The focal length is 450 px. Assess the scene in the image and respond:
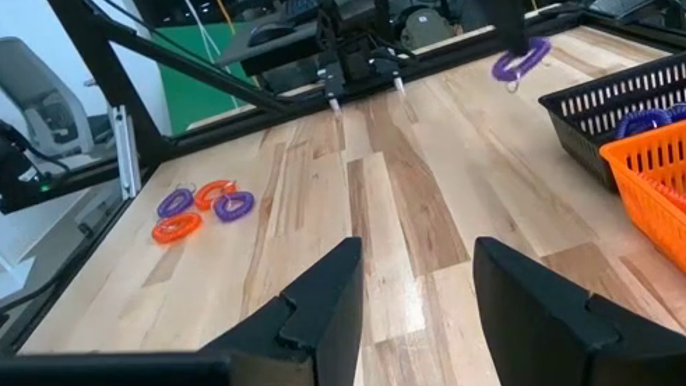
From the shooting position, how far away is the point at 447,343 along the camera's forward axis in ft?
0.898

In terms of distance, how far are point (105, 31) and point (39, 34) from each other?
2.924m

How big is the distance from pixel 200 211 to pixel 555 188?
1.300 ft

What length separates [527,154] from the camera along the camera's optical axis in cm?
41.8

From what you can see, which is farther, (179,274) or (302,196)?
(302,196)

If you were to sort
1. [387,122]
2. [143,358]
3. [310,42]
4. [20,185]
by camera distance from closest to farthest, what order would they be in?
1. [143,358]
2. [387,122]
3. [20,185]
4. [310,42]

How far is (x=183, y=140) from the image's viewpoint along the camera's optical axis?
785 millimetres

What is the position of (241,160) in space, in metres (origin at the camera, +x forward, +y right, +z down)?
(0.663, -0.144, -0.047)

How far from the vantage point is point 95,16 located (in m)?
0.662

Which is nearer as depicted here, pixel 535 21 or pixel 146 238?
pixel 146 238

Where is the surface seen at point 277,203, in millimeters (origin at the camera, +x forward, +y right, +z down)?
(509, -71, 11)

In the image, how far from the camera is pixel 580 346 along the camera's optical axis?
0.059 meters

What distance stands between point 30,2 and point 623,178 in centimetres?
365.8

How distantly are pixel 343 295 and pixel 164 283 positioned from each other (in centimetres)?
41.6

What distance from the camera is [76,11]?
65.4 cm

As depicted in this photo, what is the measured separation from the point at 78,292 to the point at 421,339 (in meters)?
0.379

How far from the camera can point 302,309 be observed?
70mm

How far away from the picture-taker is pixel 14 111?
268.9 cm

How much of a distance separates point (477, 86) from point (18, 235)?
10.593 feet

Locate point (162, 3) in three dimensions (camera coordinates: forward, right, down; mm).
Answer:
(3569, -1382, -1462)

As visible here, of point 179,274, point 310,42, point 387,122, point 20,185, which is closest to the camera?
point 179,274

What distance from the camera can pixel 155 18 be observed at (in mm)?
3608
